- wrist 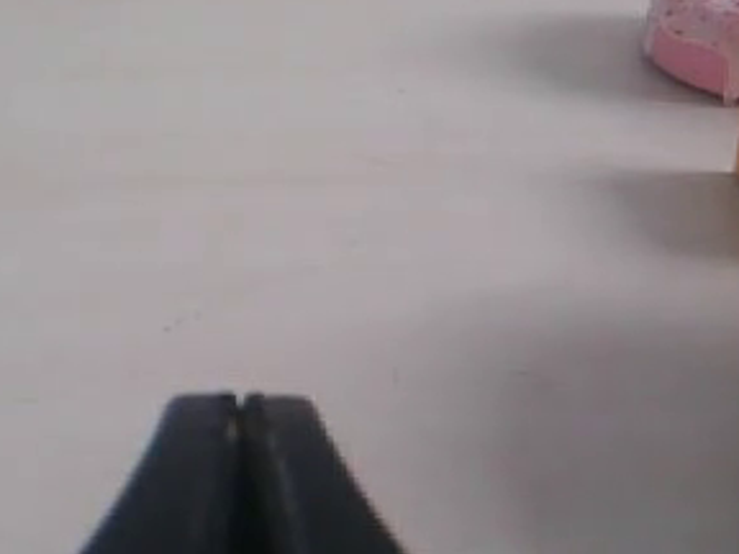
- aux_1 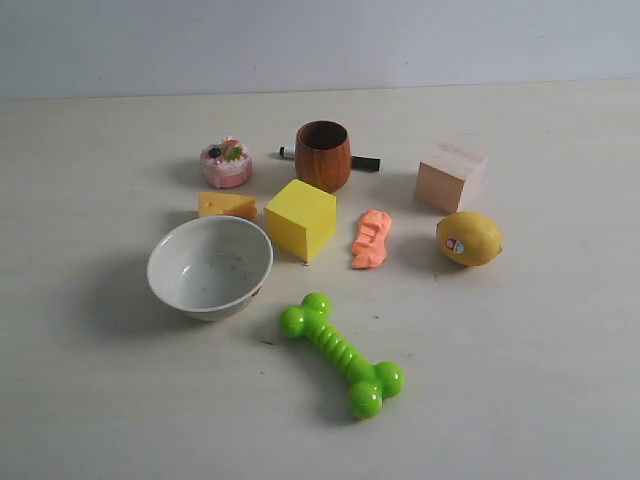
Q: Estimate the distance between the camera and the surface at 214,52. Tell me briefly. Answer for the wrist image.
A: Looks like 20 in.
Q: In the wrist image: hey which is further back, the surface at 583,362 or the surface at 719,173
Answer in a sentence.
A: The surface at 719,173 is more distant.
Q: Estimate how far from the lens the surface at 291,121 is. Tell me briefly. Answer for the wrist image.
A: 18 in.
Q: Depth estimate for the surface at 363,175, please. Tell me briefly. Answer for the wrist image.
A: Maybe 17 in.
